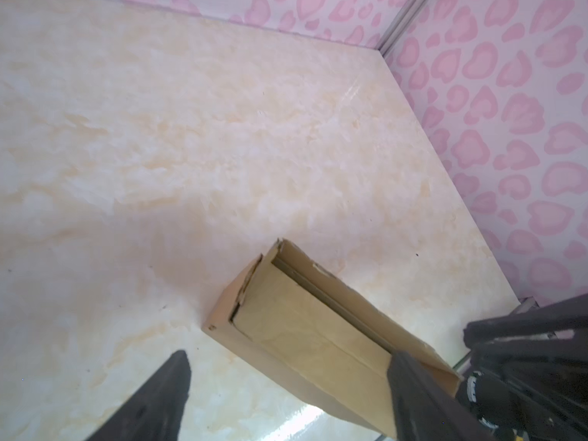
pixel (487,237) depth beyond pixel (559,264):
101 millimeters
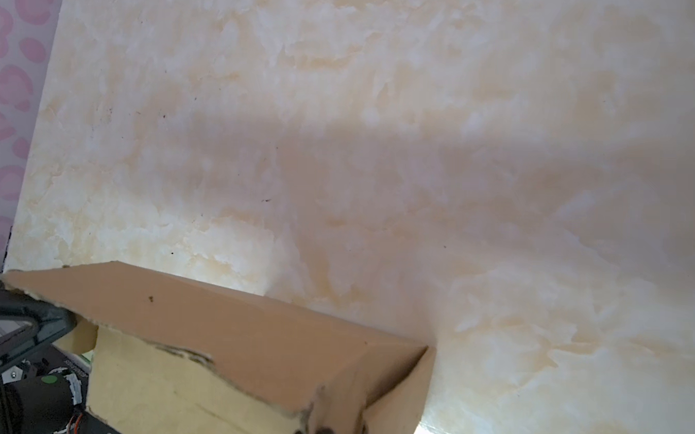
pixel (106,245) depth beyond pixel (598,77):
143 millimeters
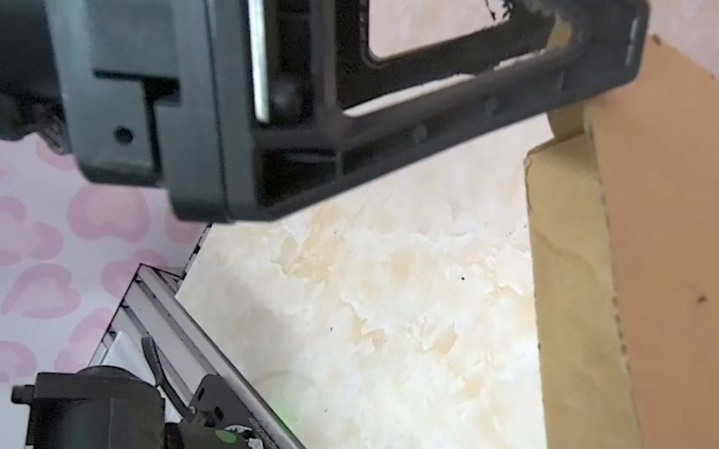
pixel (18,79) depth beyond pixel (190,145):
36 millimeters
